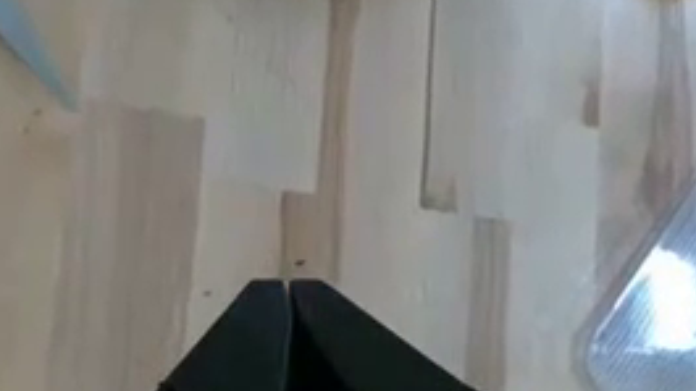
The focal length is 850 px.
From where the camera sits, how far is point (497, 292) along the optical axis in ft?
1.115

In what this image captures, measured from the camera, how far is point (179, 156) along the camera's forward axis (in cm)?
27.6

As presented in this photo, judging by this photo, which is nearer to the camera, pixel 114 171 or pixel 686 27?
pixel 114 171

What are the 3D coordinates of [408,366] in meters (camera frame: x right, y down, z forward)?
(0.005, 0.016, 0.083)

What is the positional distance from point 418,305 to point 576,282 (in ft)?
0.252

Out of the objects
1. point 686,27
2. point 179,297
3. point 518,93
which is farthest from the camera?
point 686,27

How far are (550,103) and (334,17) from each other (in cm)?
10.3

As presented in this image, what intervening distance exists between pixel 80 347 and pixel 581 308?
20.5 cm

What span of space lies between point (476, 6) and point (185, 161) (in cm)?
13.9

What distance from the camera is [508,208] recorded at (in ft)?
1.135

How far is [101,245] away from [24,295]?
0.028m

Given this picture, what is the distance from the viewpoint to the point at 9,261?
0.245 metres

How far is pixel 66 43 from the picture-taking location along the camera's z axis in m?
0.259

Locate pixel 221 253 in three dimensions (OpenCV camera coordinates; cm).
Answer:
(-4.2, 1.9, 28.1)

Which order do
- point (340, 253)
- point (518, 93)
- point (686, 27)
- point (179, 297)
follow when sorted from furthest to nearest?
point (686, 27), point (518, 93), point (340, 253), point (179, 297)

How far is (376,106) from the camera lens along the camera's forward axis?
1.042 feet

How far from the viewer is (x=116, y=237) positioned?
26.3cm

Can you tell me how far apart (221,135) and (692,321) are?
0.230 metres

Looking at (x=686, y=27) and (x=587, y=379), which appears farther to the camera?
(x=686, y=27)

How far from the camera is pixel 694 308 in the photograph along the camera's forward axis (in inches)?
15.54

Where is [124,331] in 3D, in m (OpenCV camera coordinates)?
(-0.070, 0.043, 0.262)

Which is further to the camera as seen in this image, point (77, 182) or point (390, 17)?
point (390, 17)

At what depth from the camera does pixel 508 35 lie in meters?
0.353
